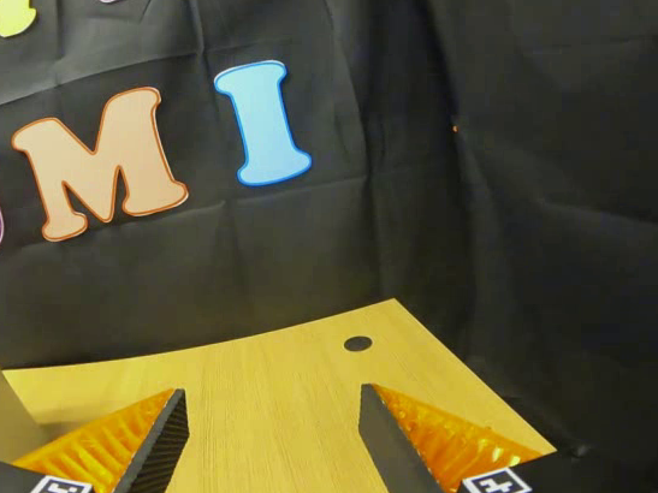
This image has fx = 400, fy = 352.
Operator: What's the camera-distance offset of the spot at <187, 134> beyond the spot at <292, 451>? Answer in inches. Spell it out.
Robot: Eleven inches.
Operator: What's the camera-distance offset of the spot at <354, 351> beyond the desktop near <274, 434>? Answer in inches. Spell it out.
Robot: Eight inches.
Operator: What's the camera-distance offset of the spot at <34, 342> beyond the spot at <307, 471>? Answer in inches. Spell it out.
Robot: Twelve inches.
Operator: Give me the depth of the spot at <61, 141>. Answer in inches. Spell it out.
Robot: Twenty-seven inches.
